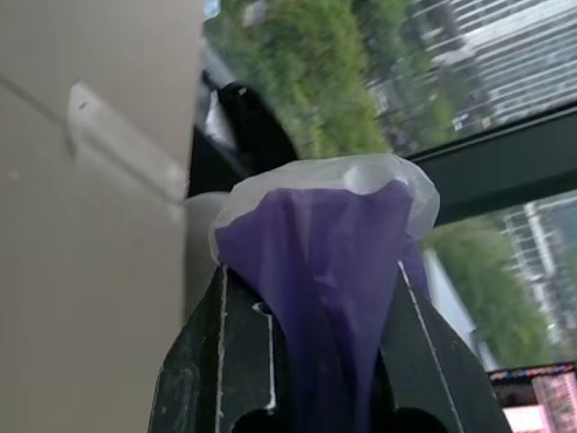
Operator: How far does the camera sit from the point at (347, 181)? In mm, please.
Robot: 78 millimetres
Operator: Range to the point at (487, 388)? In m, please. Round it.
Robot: 0.06 metres
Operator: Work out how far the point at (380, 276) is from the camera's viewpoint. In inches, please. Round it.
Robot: 3 inches
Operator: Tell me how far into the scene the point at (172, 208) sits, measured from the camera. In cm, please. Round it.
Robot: 35 centimetres
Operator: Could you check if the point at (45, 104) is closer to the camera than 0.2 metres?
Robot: no
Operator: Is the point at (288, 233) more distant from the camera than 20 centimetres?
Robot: no
